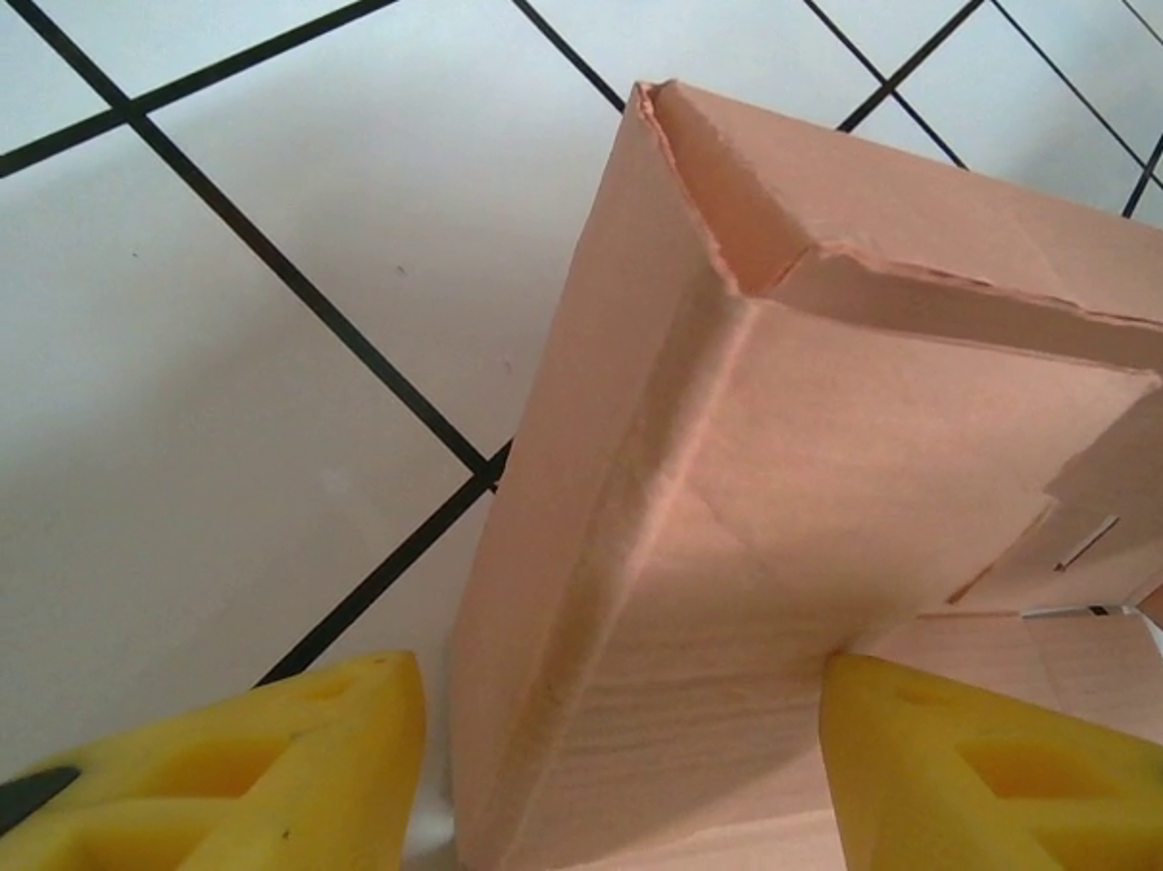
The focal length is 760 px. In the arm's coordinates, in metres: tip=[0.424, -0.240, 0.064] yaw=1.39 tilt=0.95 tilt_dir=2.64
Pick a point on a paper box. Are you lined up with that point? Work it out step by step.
Paper box: pixel (860, 385)
Spot straight below the gripper: (622, 690)
Offset right in the picture ≈ 0.001 m
Offset up in the picture ≈ 0.022 m
Picture right, in the arm's axes = (cos(yaw), sin(yaw)) = (cos(1.39), sin(1.39)) = (0.180, 0.984)
Picture up, in the arm's axes = (-sin(yaw), cos(yaw)) = (-0.984, 0.180)
Move = offset right * picture right + offset up * picture up = 0.001 * (0.180, 0.984) + 0.022 * (-0.984, 0.180) = (-0.021, 0.005) m
New position = tip + move = (0.424, -0.240) + (-0.021, 0.005) = (0.403, -0.235) m
Distance to move = sqrt((-0.021)^2 + 0.005^2) = 0.022 m
Lined up (within 0.02 m)? 0.022 >= 0.02, so no
